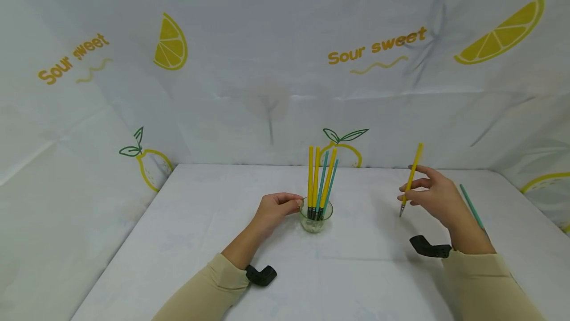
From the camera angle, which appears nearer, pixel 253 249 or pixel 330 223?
pixel 253 249

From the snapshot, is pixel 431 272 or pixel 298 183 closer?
pixel 431 272

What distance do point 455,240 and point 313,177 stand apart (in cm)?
27.8

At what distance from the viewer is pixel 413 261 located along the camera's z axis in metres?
0.424

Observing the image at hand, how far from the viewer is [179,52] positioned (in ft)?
1.386

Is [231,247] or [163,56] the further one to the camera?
[163,56]

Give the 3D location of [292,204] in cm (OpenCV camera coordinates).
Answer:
(2.8, 10.5, 45.0)

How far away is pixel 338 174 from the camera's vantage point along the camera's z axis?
2.044 feet

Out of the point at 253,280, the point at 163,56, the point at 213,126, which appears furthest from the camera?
the point at 213,126

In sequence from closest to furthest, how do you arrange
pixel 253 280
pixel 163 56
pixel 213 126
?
pixel 253 280 < pixel 163 56 < pixel 213 126

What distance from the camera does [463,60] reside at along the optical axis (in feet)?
1.315

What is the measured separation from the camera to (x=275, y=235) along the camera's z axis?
487mm

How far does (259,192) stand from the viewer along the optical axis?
1.840ft

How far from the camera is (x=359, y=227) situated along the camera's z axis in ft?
1.619

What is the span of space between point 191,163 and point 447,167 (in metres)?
0.775

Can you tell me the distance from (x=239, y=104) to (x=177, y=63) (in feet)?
0.515

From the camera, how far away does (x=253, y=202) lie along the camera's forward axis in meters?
0.542

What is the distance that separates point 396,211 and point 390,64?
37.2 cm

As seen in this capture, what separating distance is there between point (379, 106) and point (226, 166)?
0.473m

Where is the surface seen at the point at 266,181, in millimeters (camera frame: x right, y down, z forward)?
(-37, 67, 602)

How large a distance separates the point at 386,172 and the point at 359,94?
0.968 feet

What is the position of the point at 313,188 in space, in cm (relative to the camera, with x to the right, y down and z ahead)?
(7.7, 7.1, 47.3)

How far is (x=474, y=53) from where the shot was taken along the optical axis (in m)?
0.393
